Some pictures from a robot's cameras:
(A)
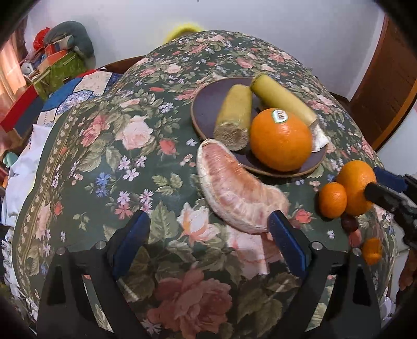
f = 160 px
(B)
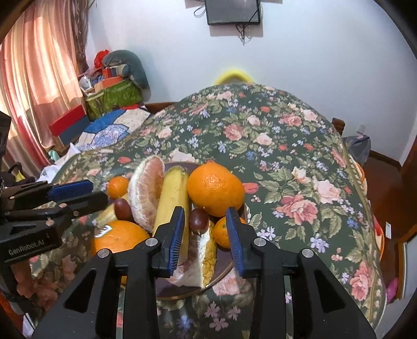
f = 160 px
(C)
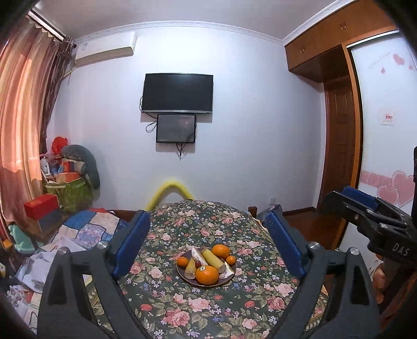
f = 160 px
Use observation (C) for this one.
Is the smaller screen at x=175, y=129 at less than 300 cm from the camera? yes
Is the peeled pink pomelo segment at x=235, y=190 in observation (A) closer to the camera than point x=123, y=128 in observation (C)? yes
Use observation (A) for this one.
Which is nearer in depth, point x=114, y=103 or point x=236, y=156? point x=236, y=156
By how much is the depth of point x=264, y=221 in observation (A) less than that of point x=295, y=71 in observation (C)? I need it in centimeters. 157.1 cm
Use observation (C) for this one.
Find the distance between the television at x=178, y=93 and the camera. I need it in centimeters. ~148.6 cm
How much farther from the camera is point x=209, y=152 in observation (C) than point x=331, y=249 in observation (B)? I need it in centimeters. 158.3 cm
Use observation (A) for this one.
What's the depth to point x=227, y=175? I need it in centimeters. ~12.5 cm
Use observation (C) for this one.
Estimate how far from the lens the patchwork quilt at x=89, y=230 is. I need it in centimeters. ~76.8 cm
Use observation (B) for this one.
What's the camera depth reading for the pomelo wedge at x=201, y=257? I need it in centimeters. ~13.6 cm
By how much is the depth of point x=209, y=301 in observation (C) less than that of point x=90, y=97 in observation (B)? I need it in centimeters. 86.1 cm
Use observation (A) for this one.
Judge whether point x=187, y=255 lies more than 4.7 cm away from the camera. yes
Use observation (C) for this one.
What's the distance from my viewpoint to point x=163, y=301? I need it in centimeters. ~29.3 cm
